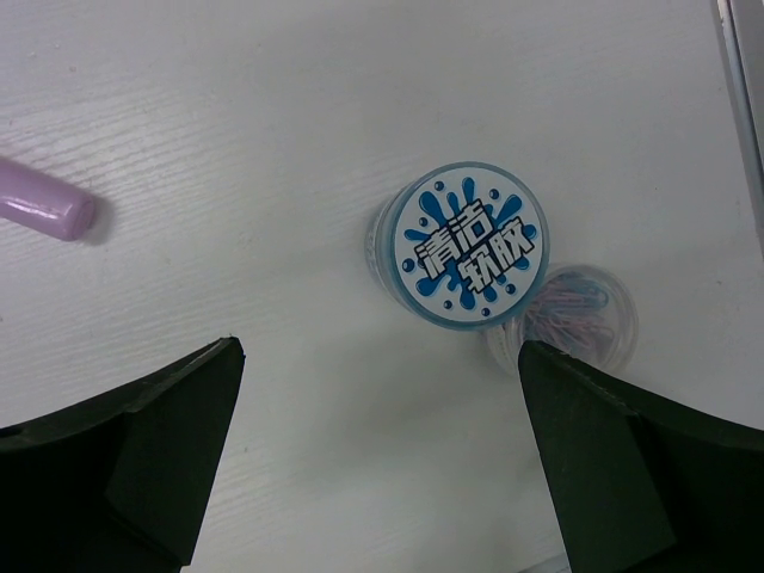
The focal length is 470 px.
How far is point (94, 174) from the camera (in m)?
0.219
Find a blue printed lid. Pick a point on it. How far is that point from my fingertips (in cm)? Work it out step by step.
Where the fingertips would meet: pixel (378, 350), depth ≈ 14.9 cm
Blue printed lid: pixel (468, 256), depth ≈ 17.7 cm
Ahead = object depth − fingertip depth = 17.7 − 14.9 = 2.8 cm
Right of the fingertips ≈ 3.4 cm
Down from the fingertips ≈ -3.1 cm
Distance = √(ahead² + right² + down²) = √(2.8² + 3.4² + (-3.1)²) = 5.4 cm
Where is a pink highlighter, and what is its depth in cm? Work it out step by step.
Position in the image: (38, 202)
Edge pixels: (31, 228), (51, 177)
Apparent size = √((51 − 31)² + (228 − 177)²) = 55 px
Real size ≈ 2.4 cm
Depth = focal length × real size ÷ apparent size = 470 × 2.4 ÷ 55 = 20.5 cm
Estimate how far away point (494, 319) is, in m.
0.179
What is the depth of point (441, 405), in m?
0.251
